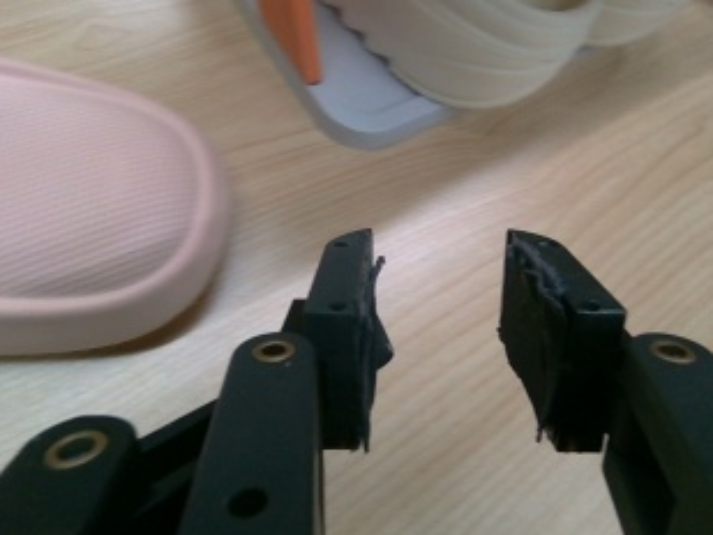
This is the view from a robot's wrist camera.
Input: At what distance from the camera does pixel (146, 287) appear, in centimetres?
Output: The camera is 14.6 centimetres from pixel (146, 287).
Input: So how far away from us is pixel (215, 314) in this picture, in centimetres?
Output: Estimated at 17.3 centimetres.
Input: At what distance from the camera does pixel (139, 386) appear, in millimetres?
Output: About 160 millimetres.
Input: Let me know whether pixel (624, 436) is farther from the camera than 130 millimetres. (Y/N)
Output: N.
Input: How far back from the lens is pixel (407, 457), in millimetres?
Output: Somewhere near 171 millimetres.
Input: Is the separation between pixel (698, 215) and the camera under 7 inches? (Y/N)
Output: N.
